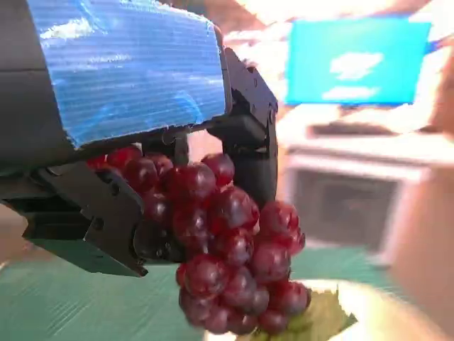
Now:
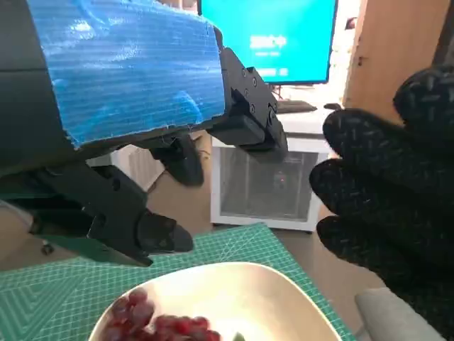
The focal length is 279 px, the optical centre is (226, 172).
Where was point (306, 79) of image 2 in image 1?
[392, 101]
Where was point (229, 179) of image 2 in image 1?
[299, 200]
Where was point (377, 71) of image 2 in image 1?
out of view
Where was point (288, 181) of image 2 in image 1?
[363, 207]
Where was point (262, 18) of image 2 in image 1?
[347, 39]
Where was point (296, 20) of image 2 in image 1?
[383, 40]
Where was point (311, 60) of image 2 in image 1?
[399, 81]
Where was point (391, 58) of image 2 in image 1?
out of view
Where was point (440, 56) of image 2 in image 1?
out of view
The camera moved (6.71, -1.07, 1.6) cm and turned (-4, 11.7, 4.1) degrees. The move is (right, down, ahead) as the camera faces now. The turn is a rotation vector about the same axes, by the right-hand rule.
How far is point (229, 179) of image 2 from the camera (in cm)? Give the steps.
Match in image 1: (299, 200)
Lens distortion: small
Without the rotation = (299, 200) rotated by (4, -11.7, -4.1) degrees = (241, 177)
Parallax in x = 241 - 229 = 12 px
Pixels from centre = 241 - 226 = 15 px
Depth = (focal length * move right - pixels from centre * move ahead) / parallax = (279 * 6.71 - 15 * 1.6) / 12 = (1872.09 - 24) / 12 = 1848.09 / 12 = 154.0 cm
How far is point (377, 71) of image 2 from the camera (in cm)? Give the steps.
Match in image 1: out of view, so can't triangulate
Depth ~ 278.2 cm
